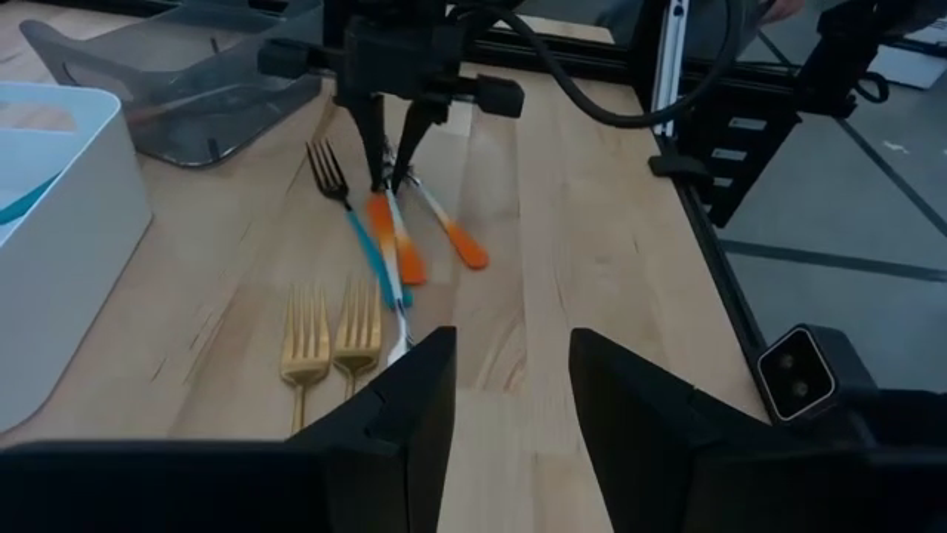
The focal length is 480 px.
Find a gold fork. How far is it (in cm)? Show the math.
Position in the image: (307, 354)
Edges: (281, 358), (329, 363)
Size in pixels = sqrt((329 - 281)**2 + (363 - 358)**2) = 48 px
Physical size ~ 2.8 cm
Depth = focal length * physical size / size in pixels = 480 * 2.8 / 48 = 28.0 cm
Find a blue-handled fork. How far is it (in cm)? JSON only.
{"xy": [323, 163], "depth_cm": 40.0}
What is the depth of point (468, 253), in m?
0.349
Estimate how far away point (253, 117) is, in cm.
40.2
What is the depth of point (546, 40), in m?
0.606
